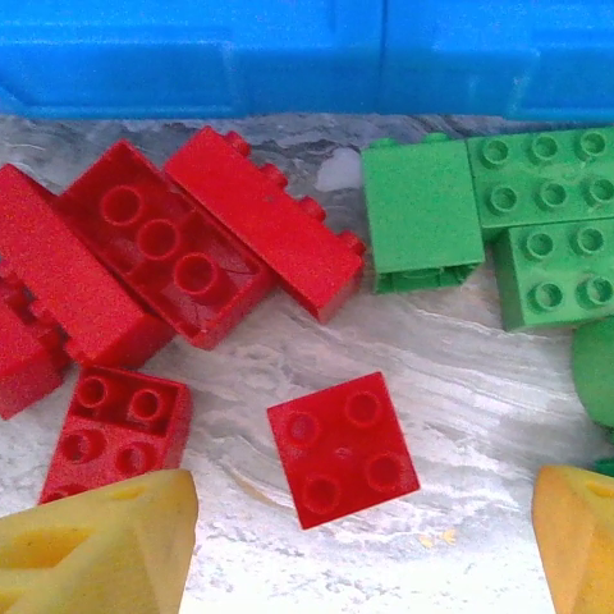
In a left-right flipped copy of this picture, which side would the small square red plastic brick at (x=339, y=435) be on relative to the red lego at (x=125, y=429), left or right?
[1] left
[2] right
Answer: [1] left
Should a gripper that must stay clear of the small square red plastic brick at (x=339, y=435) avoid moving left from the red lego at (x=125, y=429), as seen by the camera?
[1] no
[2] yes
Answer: [1] no
